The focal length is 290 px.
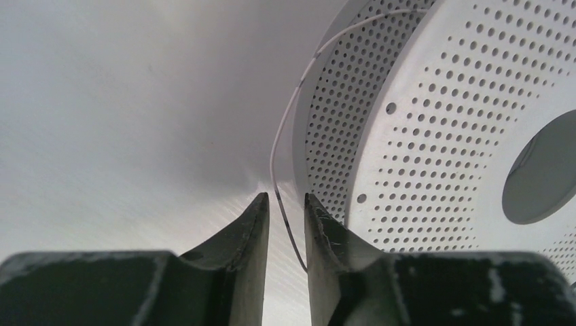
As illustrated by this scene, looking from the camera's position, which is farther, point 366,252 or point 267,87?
point 267,87

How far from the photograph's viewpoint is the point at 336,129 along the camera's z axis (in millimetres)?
156

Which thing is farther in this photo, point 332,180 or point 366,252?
point 332,180

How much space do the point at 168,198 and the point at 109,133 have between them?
1.58 inches

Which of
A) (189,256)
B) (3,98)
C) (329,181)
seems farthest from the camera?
(329,181)

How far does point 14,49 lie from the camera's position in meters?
0.104

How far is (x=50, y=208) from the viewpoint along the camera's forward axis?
0.425 ft

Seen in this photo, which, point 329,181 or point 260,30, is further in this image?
point 329,181

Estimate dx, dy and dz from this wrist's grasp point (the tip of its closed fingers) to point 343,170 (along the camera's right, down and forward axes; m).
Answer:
(0.032, -0.014, 0.018)

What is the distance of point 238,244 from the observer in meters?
0.082

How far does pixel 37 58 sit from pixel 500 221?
0.652 ft

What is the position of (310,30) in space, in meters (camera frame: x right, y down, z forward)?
(0.010, -0.060, 0.132)

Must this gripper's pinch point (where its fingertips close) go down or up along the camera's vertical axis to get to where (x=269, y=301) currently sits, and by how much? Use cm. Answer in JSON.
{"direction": "down", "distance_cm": 7.4}

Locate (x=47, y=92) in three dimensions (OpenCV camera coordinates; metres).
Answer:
(-0.094, -0.028, 0.112)

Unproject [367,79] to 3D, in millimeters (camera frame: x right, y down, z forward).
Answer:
(40, -43, 149)

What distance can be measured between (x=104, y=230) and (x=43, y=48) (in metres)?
0.083

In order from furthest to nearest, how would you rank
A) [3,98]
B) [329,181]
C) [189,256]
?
[329,181], [3,98], [189,256]

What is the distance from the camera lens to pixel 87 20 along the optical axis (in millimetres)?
107

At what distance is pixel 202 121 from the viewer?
0.439 feet

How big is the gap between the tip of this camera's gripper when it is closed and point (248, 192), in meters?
0.022

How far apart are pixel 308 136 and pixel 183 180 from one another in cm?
6.7

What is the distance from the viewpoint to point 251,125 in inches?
5.58

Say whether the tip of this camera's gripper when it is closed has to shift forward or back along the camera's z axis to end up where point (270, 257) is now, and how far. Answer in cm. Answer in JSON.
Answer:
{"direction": "forward", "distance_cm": 3.0}

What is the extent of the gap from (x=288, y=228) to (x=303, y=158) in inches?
1.78

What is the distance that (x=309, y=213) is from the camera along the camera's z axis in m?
0.112

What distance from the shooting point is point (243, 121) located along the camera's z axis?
0.140 m

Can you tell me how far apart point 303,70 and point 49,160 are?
0.117 metres
